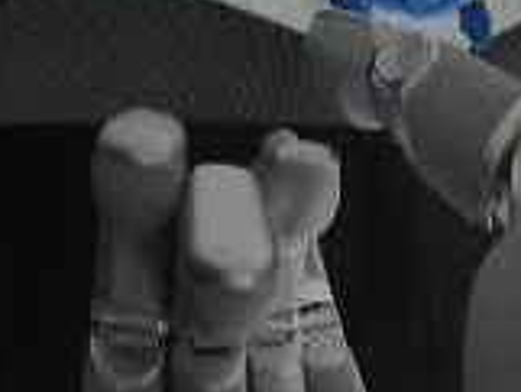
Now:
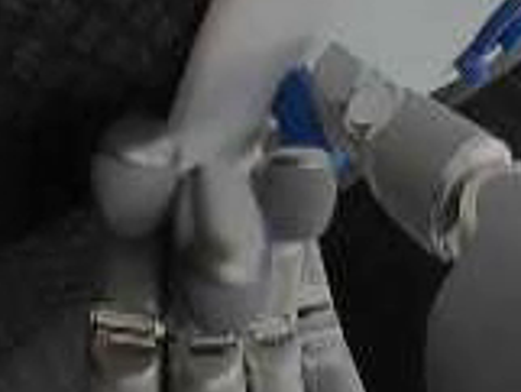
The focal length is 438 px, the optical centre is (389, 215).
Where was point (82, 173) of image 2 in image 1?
on the gripper
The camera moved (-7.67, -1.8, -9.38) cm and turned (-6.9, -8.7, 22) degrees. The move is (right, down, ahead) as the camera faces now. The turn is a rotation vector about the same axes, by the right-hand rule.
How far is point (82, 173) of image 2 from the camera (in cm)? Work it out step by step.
Match in image 1: it moves with the camera, so can't triangulate
Estimated depth ≈ 8.8 cm
